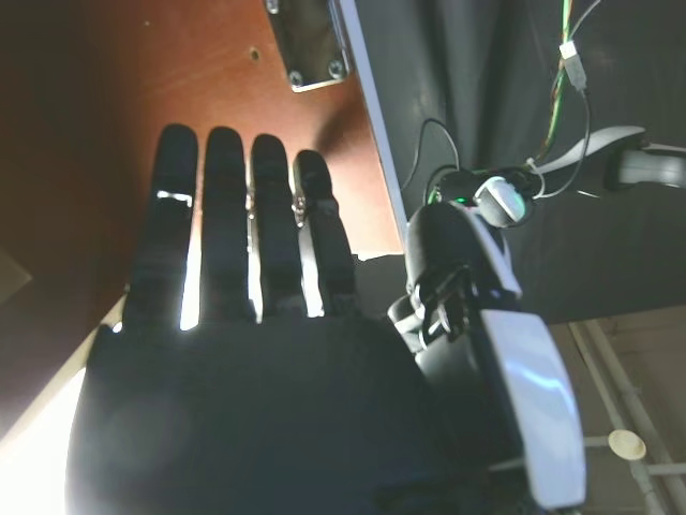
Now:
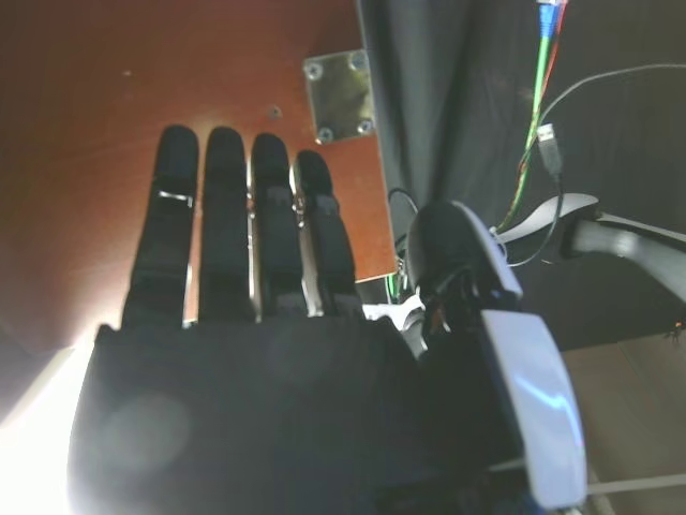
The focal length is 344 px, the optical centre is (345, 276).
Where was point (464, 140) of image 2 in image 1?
[510, 91]
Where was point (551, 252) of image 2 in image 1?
[595, 185]
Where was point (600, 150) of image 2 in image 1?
[661, 93]
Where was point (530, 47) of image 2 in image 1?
out of view
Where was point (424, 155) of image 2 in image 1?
[470, 109]
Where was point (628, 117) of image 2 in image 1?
out of view
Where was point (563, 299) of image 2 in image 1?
[623, 257]
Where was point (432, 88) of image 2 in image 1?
[475, 41]
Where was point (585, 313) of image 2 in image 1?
[650, 273]
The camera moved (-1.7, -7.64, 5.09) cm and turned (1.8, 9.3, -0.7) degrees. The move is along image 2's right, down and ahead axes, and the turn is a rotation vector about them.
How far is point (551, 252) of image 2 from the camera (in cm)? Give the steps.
Same point in image 1: (595, 185)
Lens distortion: too large to triangulate
Depth ≈ 46.5 cm
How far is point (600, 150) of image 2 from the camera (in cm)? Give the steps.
Same point in image 1: (661, 93)
Lens distortion: too large to triangulate
Depth ≈ 73.3 cm
